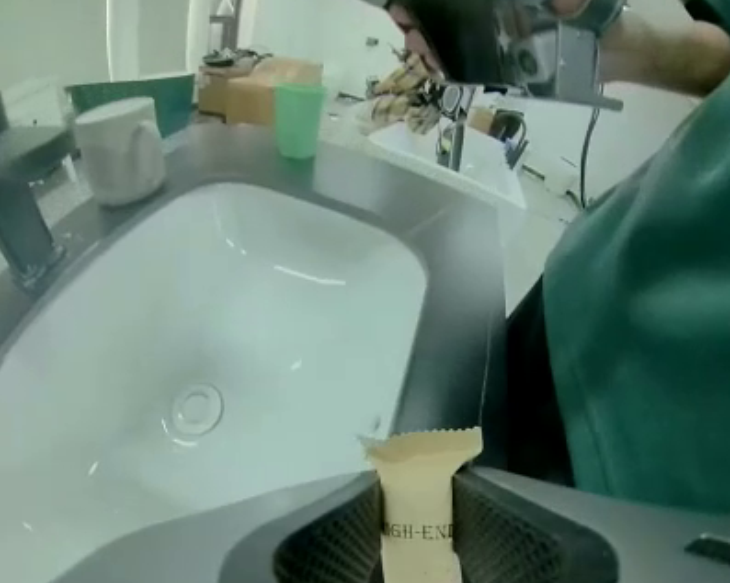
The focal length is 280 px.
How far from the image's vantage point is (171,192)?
282mm

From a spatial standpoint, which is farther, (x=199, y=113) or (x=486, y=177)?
(x=199, y=113)

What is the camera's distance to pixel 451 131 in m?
1.573

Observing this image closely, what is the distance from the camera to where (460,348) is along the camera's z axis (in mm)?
231

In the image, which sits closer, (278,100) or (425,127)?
(278,100)

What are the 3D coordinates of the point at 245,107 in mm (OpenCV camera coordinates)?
(-1162, -1764, 2428)

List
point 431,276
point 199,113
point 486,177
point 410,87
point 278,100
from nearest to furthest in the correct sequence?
1. point 431,276
2. point 278,100
3. point 410,87
4. point 486,177
5. point 199,113

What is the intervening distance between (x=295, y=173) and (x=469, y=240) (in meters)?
0.246

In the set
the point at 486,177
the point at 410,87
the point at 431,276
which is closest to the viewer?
the point at 431,276

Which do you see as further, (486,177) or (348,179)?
(486,177)

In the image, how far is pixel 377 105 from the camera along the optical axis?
62.13 inches

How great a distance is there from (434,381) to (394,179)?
0.328 metres

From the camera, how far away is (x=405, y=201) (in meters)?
0.379

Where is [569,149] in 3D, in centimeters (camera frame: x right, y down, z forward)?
(304.8, -234.7, 349.2)

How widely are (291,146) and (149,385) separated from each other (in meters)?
0.341

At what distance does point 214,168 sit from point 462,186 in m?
1.074

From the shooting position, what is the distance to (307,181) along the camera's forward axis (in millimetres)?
354

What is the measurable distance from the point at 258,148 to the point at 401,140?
4.791ft

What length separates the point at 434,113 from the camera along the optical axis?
1510 mm

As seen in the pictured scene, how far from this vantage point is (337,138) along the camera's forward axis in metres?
1.841

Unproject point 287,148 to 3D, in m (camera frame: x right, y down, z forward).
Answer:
(-0.111, -0.203, 0.380)

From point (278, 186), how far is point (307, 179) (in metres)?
0.043

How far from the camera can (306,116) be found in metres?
0.355
